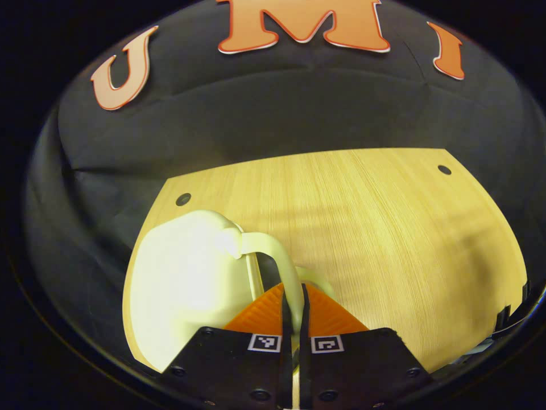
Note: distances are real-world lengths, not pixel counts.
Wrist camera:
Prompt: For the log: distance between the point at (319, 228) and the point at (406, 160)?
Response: 417 millimeters

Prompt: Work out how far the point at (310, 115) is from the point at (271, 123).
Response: 107 millimeters

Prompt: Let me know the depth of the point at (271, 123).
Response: 451 millimeters

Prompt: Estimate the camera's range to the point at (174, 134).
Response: 454 millimeters

